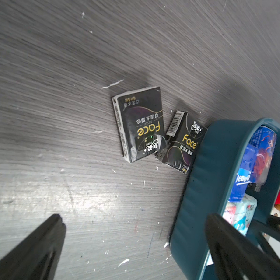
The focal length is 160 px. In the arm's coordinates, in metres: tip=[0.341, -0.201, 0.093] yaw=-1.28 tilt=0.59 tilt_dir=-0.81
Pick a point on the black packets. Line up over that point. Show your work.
Black packets: pixel (140, 124)
Where the gripper would land: (92, 173)
Gap right in the picture ≈ 0.041 m
Gap up in the picture ≈ 0.047 m
Picture right, in the arm's axes = (cos(yaw), sin(yaw)) = (cos(-1.28), sin(-1.28)) = (0.287, -0.958)
Picture up, in the arm's axes = (-sin(yaw), cos(yaw)) = (0.958, 0.287)
Move = gap right × picture right + gap up × picture up = 0.041 × (0.287, -0.958) + 0.047 × (0.958, 0.287) = (0.057, -0.026) m
Goal = tip + move = (0.341, -0.201) + (0.057, -0.026) = (0.398, -0.227) m
Length of the move = √(0.057² + (-0.026)²) = 0.063 m
Already lined up (within 0.02 m)? 0.063 ≥ 0.02, so no
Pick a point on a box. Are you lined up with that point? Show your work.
Box: pixel (212, 169)
Where the gripper would land: (92, 173)
Gap right in the picture ≈ 0.141 m
Gap up in the picture ≈ -0.013 m, ignoring height (the point only appears above the landing spot because of the viewpoint)
Picture right, in the arm's axes = (cos(yaw), sin(yaw)) = (cos(-1.28), sin(-1.28)) = (0.287, -0.958)
Picture up, in the arm's axes = (-sin(yaw), cos(yaw)) = (0.958, 0.287)
Move = gap right × picture right + gap up × picture up = 0.141 × (0.287, -0.958) + (-0.013) × (0.958, 0.287) = (0.028, -0.139) m
Goal = tip + move = (0.341, -0.201) + (0.028, -0.139) = (0.369, -0.340) m
Length of the move = √(0.028² + (-0.139)²) = 0.142 m
Lined up (within 0.02 m)? 0.142 ≥ 0.02, so no
